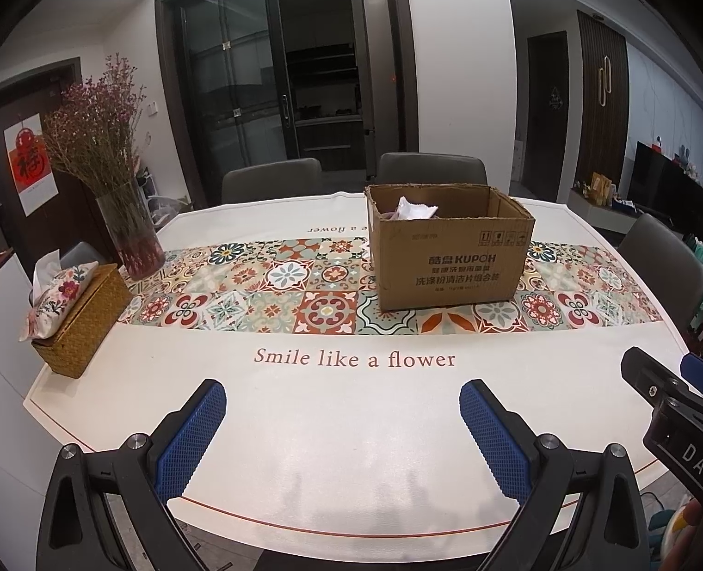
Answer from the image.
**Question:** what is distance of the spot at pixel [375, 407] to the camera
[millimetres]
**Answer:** 312

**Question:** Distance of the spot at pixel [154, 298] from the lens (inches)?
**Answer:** 20.4

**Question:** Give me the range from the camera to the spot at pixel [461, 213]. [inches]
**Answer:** 19.2

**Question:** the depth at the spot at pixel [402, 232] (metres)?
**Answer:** 0.350

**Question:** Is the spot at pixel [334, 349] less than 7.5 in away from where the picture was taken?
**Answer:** no

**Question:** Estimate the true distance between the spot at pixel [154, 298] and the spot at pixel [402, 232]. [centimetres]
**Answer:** 53.2

